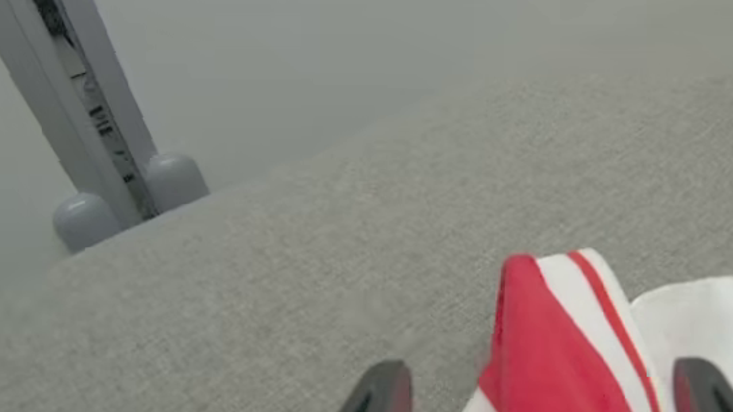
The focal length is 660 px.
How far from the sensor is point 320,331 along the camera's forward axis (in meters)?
0.20

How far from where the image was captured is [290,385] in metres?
0.19

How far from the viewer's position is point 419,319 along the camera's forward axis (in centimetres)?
20.8

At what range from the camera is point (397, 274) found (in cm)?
22.3
